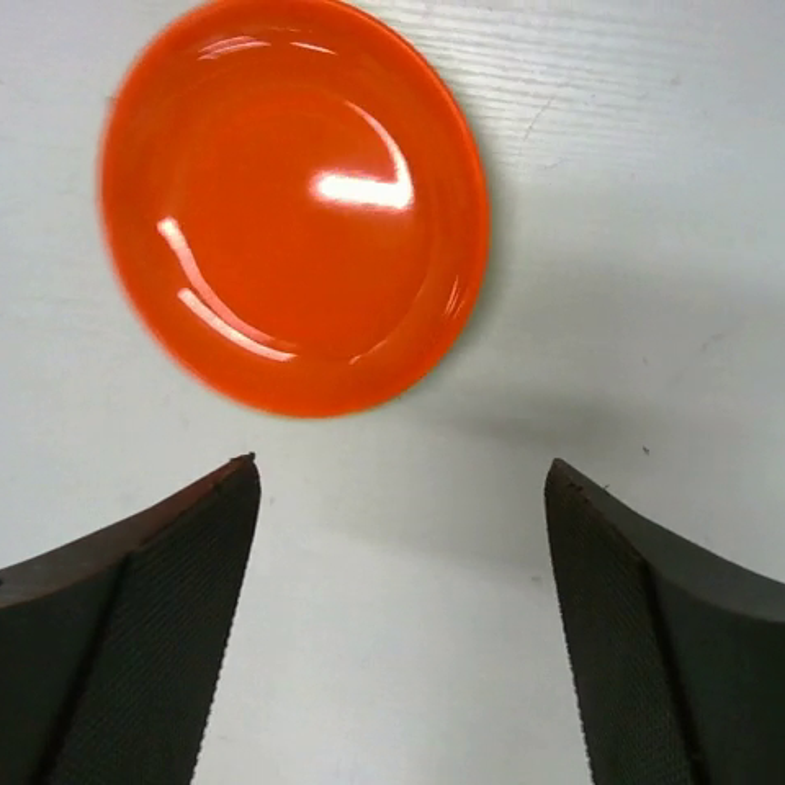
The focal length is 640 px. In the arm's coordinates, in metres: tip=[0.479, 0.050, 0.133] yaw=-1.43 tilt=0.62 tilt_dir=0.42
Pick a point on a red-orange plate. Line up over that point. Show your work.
Red-orange plate: pixel (293, 200)
Spot straight below the gripper: (467, 361)
Offset right in the picture ≈ -0.069 m
Offset up in the picture ≈ 0.062 m
Picture right, in the arm's axes = (cos(yaw), sin(yaw)) = (cos(-1.43), sin(-1.43)) = (0.140, -0.990)
Picture up, in the arm's axes = (-sin(yaw), cos(yaw)) = (0.990, 0.140)
Move = offset right × picture right + offset up × picture up = -0.069 × (0.140, -0.990) + 0.062 × (0.990, 0.140) = (0.052, 0.077) m
Goal = tip + move = (0.479, 0.050) + (0.052, 0.077) = (0.531, 0.127) m
Distance to move = √(0.052² + 0.077²) = 0.093 m
Lined up to begin with (within 0.02 m)? 0.093 ≥ 0.02, so no
